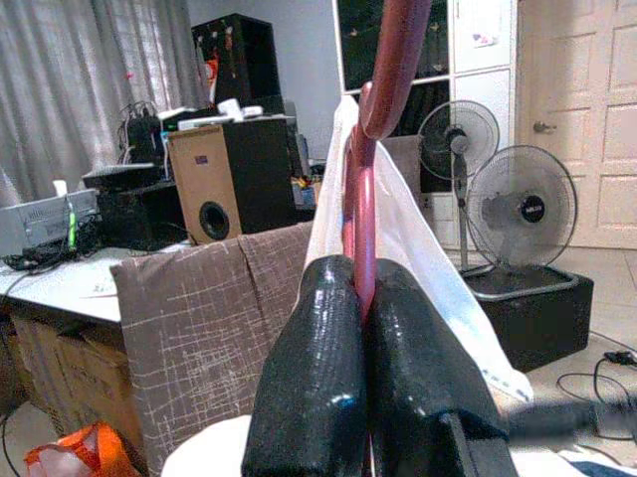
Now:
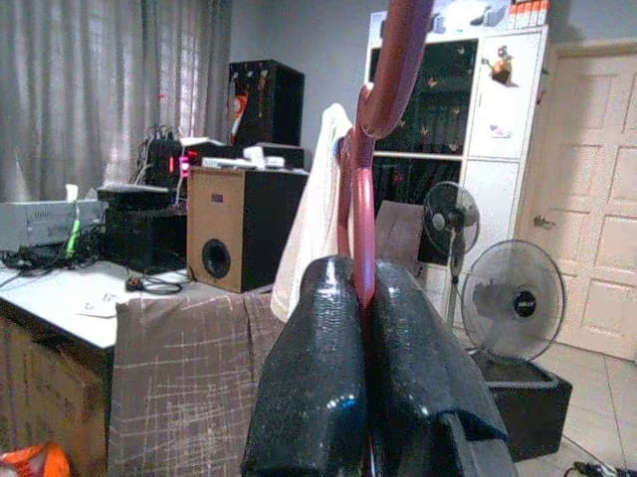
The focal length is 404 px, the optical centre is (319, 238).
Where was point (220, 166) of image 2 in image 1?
[197, 126]
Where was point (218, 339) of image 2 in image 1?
[220, 284]
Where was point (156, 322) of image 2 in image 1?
[153, 277]
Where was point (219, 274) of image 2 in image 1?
[220, 236]
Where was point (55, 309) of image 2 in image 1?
[66, 296]
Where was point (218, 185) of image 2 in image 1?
[199, 146]
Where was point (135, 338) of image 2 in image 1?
[136, 296]
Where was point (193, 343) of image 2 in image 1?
[195, 292]
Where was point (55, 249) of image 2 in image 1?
[57, 245]
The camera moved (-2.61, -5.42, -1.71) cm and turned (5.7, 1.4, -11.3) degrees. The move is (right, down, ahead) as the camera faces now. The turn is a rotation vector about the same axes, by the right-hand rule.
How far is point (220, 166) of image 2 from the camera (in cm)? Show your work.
In image 1: (197, 126)
Lens distortion: small
With the camera's turn undone = (197, 126) rotated by (-5.7, -1.4, 11.3) degrees = (209, 145)
Parallax in y = 145 − 166 = -21 px
Pixels from centre = 145 − 238 = -93 px
Depth = (focal length × move down − pixels from centre × move ahead) / parallax = (404 × (-5.42) − (-93) × (-1.71)) / (-21) = (-2189.68 − 159.03) / (-21) = -2348.71 / (-21) = 111.8 cm
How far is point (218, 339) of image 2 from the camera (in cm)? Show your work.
In image 1: (220, 284)
Lens distortion: small
With the camera's turn undone = (220, 284) rotated by (-5.7, -1.4, 11.3) degrees = (197, 304)
Parallax in y = 304 − 339 = -35 px
Pixels from centre = 304 − 238 = 66 px
Depth = (focal length × move down − pixels from centre × move ahead) / parallax = (404 × (-5.42) − 66 × (-1.71)) / (-35) = (-2189.68 − (-112.86)) / (-35) = -2076.82 / (-35) = 59.3 cm
